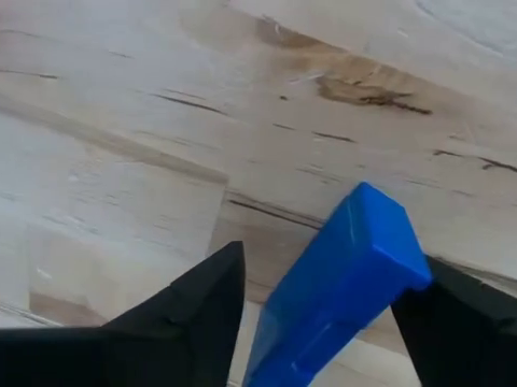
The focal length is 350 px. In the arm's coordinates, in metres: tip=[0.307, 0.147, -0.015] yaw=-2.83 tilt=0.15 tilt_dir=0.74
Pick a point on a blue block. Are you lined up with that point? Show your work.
Blue block: pixel (361, 262)
Where the gripper would land: (322, 251)
Gap right in the picture: about 0.009 m
Gap up in the picture: about 0.018 m, after correcting for the viewing angle (in raw pixels, the point is below the landing spot)
Picture right, in the arm's axes = (cos(yaw), sin(yaw)) = (cos(-2.83), sin(-2.83)) = (-0.952, -0.307)
Picture up, in the arm's axes = (-sin(yaw), cos(yaw)) = (0.307, -0.952)
Move = gap right * picture right + gap up * picture up = 0.009 * (-0.952, -0.307) + 0.018 * (0.307, -0.952) = (-0.003, -0.020) m
Goal = tip + move = (0.307, 0.147) + (-0.003, -0.020) = (0.304, 0.127) m
Distance to move = sqrt((-0.003)^2 + (-0.020)^2) = 0.02022 m
Lined up (within 0.02 m)? 0.02022 >= 0.02, so no
